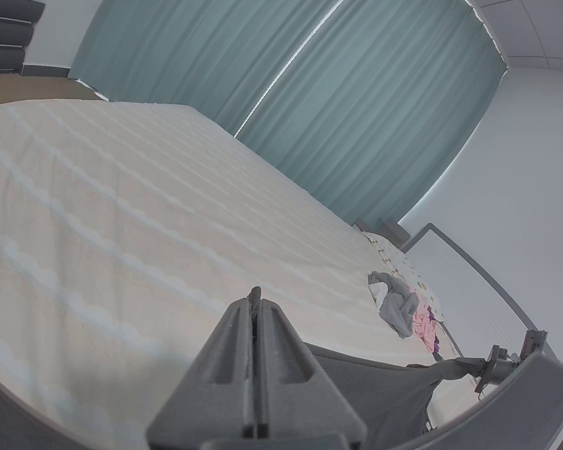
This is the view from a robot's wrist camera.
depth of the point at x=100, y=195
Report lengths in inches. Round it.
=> 8
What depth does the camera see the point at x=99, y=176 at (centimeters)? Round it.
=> 23
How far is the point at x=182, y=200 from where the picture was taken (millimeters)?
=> 341
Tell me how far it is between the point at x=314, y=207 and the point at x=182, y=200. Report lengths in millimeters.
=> 850
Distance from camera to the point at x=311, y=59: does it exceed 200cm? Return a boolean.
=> False
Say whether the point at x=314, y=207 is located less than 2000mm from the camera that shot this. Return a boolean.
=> True
